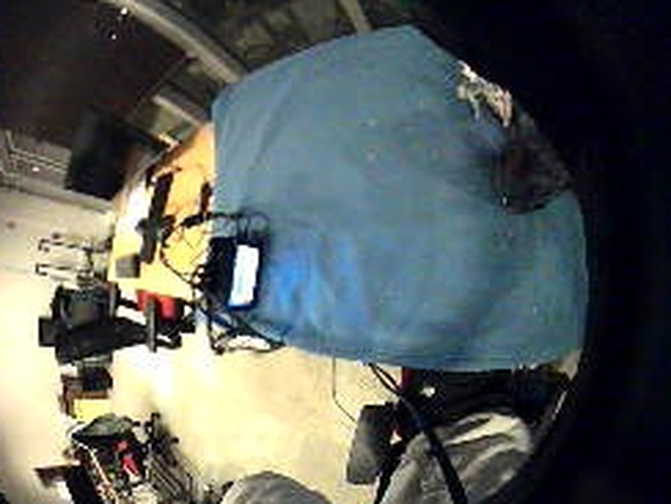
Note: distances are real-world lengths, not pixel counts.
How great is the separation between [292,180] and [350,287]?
223 mm

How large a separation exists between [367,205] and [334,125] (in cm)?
17.3

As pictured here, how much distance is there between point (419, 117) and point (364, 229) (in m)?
0.24

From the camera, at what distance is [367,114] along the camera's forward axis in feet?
1.24

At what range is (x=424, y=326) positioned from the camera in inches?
13.00

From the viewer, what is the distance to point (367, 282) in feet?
1.15

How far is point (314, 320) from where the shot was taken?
1.173 ft

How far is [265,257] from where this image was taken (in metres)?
0.39

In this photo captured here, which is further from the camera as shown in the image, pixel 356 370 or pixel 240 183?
pixel 356 370

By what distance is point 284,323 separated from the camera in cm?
36.6

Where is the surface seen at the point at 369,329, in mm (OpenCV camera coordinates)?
(59, 119, 340)

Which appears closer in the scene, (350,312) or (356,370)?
(350,312)

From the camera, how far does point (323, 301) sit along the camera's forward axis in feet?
1.18

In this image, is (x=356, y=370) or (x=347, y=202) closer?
(x=347, y=202)

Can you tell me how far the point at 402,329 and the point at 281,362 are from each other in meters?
1.15

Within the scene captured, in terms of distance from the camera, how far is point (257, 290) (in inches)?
15.18

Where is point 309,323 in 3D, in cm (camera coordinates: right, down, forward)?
(-4.0, 12.2, 35.9)

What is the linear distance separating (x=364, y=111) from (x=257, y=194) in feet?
0.88

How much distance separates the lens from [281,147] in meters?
0.41

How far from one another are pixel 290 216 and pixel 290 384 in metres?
1.23

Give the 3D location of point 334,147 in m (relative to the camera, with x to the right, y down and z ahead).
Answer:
(0.008, -0.192, 0.387)
